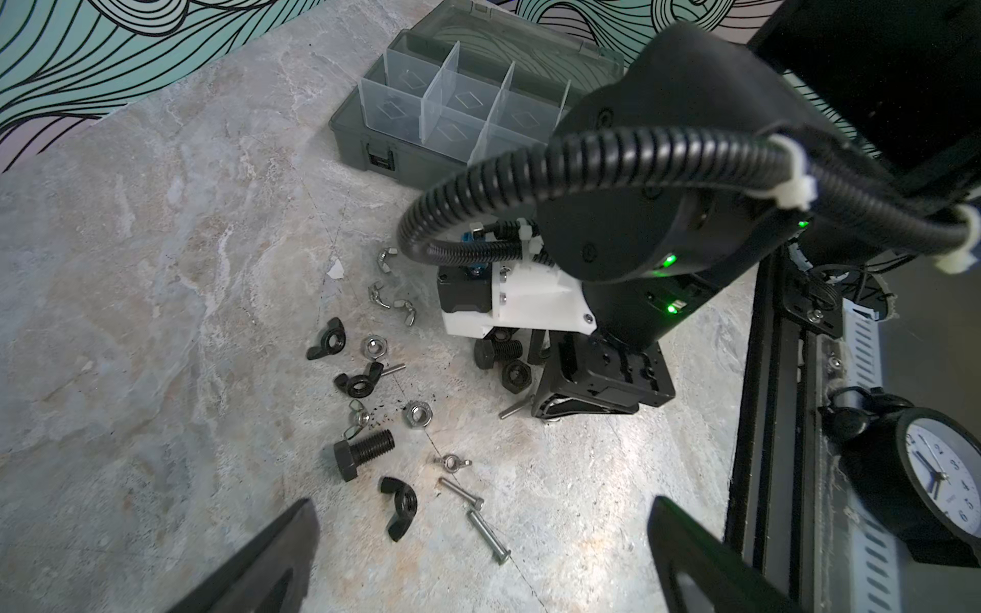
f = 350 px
To be in line with the black bolt at pixel 369,448, the fingertips should slide 8.4 cm to the left.
The horizontal offset in the image from the tool tip to the black nut at pixel 515,373 is 2.8 cm to the right.
The planar move that aligns the end effector with the thin screw at pixel 502,554 is 1.3 cm to the right and 16.7 cm down.
